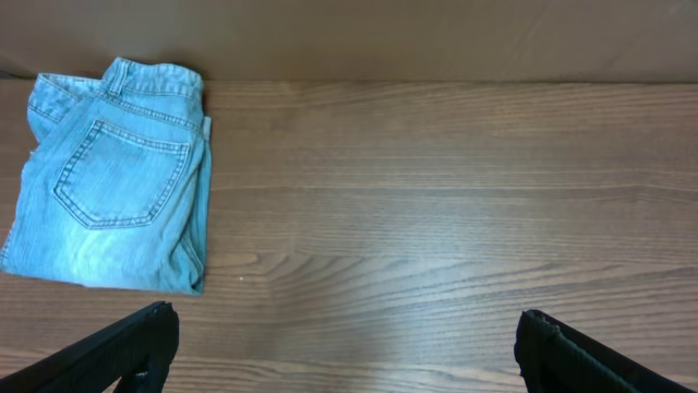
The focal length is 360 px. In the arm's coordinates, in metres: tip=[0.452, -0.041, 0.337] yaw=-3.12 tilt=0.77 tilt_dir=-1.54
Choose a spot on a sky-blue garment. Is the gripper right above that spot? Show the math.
Sky-blue garment: pixel (107, 233)
Spot straight below the gripper: (352, 315)
Gap right in the image ~ -0.276 m
Gap up in the image ~ 0.086 m
Image right, in the arm's axes = (cos(yaw), sin(yaw)) = (cos(-3.12), sin(-3.12)) = (-1.000, -0.022)
Image up, in the arm's axes = (-sin(yaw), cos(yaw)) = (0.022, -1.000)
Move = gap right * image right + gap up * image up = -0.276 * (-1.000, -0.022) + 0.086 * (0.022, -1.000) = (0.278, -0.080) m
New position = tip + move = (0.452, -0.041) + (0.278, -0.080) = (0.730, -0.121) m
Distance to move = sqrt(0.278**2 + (-0.080)**2) = 0.289 m
Lined up (within 0.02 m)? 0.289 >= 0.02, so no
